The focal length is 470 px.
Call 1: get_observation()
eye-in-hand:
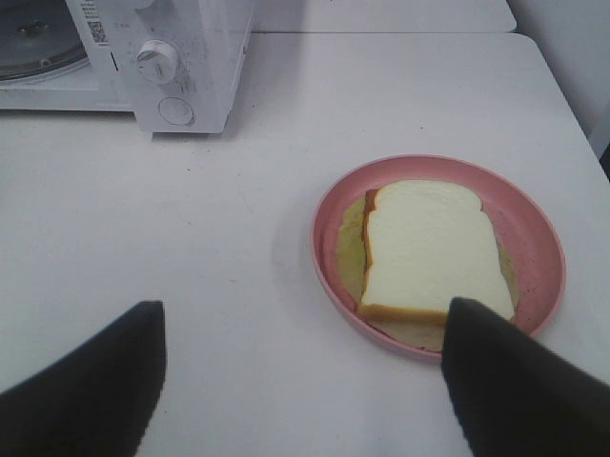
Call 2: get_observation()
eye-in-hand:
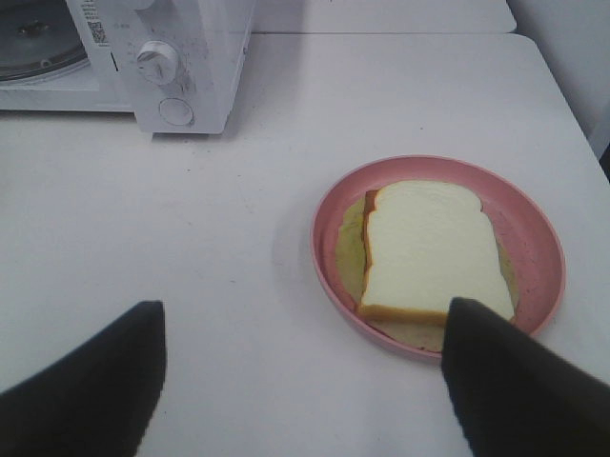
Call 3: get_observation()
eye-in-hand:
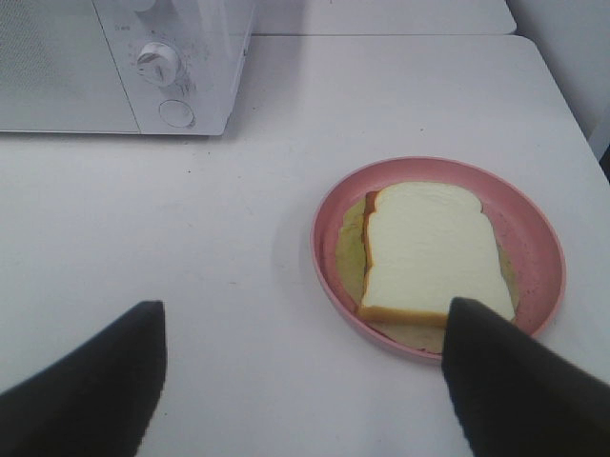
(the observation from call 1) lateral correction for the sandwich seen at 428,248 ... right
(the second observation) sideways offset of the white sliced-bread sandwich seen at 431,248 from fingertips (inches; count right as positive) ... +4
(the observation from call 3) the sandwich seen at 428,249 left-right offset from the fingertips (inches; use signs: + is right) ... +4
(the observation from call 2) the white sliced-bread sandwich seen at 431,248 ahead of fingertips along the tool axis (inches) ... 9
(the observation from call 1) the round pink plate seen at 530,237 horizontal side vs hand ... right
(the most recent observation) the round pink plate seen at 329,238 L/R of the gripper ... right
